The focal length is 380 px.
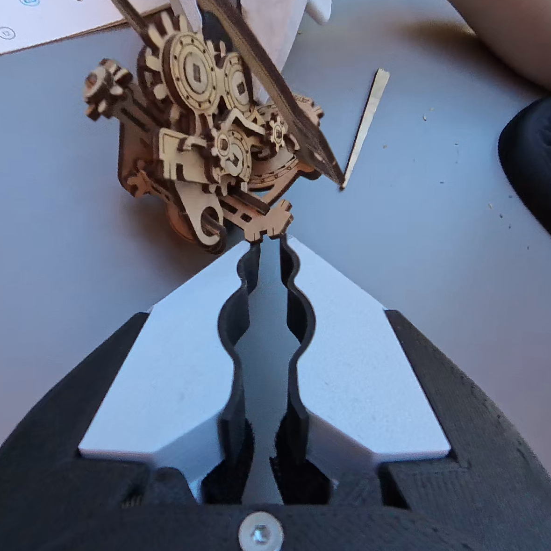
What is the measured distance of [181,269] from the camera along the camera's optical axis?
153 mm

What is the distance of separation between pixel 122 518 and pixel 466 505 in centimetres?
5.0

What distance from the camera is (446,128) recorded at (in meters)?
0.252

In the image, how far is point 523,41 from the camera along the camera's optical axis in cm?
27.8

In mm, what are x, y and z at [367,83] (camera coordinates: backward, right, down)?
(-238, 58, -122)

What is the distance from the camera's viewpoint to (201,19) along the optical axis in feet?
0.404

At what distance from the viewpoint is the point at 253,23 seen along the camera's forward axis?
115 millimetres

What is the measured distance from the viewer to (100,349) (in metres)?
0.085

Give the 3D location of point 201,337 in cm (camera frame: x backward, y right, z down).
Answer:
(-8.8, -1.7, 1.4)

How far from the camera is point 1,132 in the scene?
0.476 ft

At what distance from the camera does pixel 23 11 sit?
0.165 metres

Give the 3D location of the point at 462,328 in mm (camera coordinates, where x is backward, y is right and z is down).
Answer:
(-198, 97, 28)

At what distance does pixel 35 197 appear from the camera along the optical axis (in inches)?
5.58
